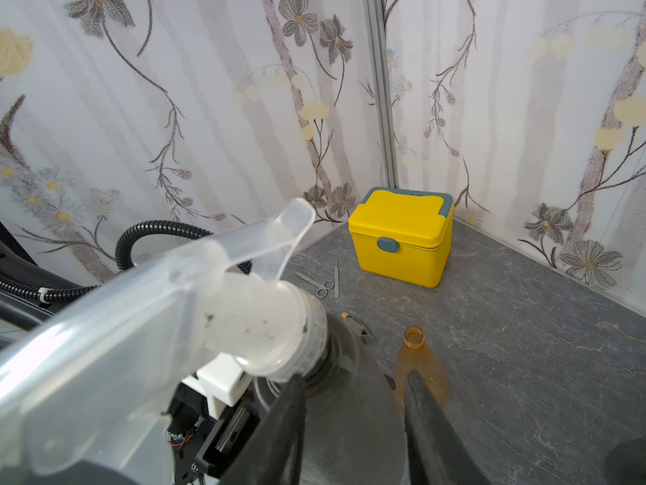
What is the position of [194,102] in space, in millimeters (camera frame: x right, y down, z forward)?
(-272, -281, 610)

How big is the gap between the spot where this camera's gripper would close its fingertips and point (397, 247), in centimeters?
49.7

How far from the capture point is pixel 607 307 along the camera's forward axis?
473 millimetres

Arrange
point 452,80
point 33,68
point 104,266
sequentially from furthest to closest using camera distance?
point 104,266 > point 452,80 > point 33,68

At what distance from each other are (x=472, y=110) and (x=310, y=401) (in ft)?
2.168

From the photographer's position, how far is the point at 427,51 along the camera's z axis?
0.623 meters

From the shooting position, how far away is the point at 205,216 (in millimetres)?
727

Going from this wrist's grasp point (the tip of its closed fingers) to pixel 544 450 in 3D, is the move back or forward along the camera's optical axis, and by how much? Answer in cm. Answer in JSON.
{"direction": "forward", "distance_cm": 27.5}

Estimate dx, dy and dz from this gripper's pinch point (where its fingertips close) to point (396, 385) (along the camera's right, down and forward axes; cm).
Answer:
(10.8, 16.1, 33.1)

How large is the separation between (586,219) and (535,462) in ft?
1.363

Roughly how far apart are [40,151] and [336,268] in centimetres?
62.4

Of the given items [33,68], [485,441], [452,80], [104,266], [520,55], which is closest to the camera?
[485,441]

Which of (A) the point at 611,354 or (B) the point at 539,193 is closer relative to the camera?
(A) the point at 611,354

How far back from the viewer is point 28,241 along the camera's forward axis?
0.597 m

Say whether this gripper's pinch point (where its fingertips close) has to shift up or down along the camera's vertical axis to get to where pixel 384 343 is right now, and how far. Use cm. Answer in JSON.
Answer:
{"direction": "down", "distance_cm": 14.4}

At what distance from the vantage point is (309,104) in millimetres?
722

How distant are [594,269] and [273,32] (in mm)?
837

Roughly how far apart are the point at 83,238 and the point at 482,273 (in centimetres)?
88.0

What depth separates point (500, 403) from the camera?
1.398 ft

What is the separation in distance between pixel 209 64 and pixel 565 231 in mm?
823

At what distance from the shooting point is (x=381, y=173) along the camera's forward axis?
3.079ft

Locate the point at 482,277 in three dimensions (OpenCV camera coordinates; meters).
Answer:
(0.369, 0.076, 0.597)

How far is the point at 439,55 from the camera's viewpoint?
60.1 centimetres

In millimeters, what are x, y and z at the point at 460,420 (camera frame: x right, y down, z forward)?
(223, 267, 427)

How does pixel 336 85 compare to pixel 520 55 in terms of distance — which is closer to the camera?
pixel 520 55

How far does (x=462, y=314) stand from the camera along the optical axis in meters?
0.550
